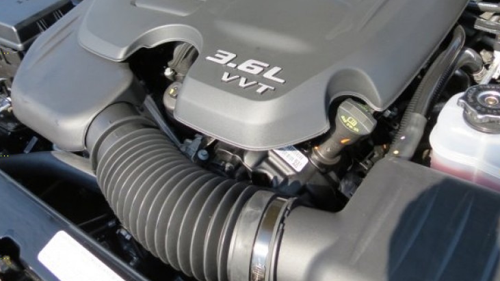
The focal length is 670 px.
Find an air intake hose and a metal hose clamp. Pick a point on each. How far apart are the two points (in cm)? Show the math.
Air intake hose: pixel (184, 205), depth ≈ 74.7 cm
Metal hose clamp: pixel (265, 247), depth ≈ 70.5 cm
Difference in the image plane ≈ 9.4 cm
Depth difference = 74.7 - 70.5 = 4.2 cm
Distance = √(difference in the image plane² + depth difference²) = √(9.4² + 4.2²) = 10.3 cm
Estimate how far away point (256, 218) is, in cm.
72.1
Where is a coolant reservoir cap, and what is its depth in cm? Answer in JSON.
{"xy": [492, 108], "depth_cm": 71.6}
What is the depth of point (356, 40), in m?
0.774
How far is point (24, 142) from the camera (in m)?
1.113
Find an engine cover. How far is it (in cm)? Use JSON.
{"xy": [277, 23], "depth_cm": 82.5}
